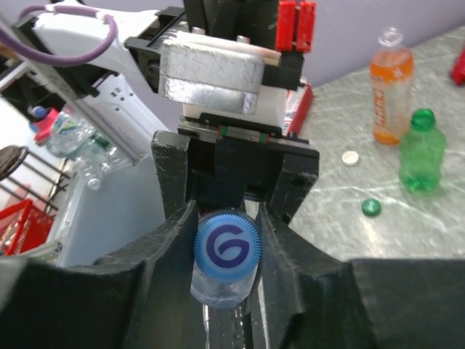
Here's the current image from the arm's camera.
### If I exchange the positions of the blue cap @ <227, 243> and the orange bottle @ <391, 67>, which way does the blue cap @ <227, 243> travel in this photo, left or right?
right

### If the picture were mirrored horizontally, on which side of the blue cap @ <227, 243> would the orange bottle @ <391, 67> show up, left or right?
left

### Using a depth slice that isolates whichever of the orange bottle @ <391, 67> and the blue cap @ <227, 243> is nearer, would the slice exclude the blue cap @ <227, 243>?
no

### To make the green bottle @ <423, 143> as far from the camera as the blue cap @ <227, 243>, which way would the green bottle @ <423, 143> need to move, away from the camera or toward the camera?
toward the camera

### Measuring the green cap @ <370, 206>'s sideways offset from the gripper along the camera's right-to-left axis, is it negative or positive?
negative

### If you crop this photo a little at a time from the bottom edge, which of the green bottle @ <423, 143> or the blue cap @ <227, 243> gets cut off first?
the blue cap

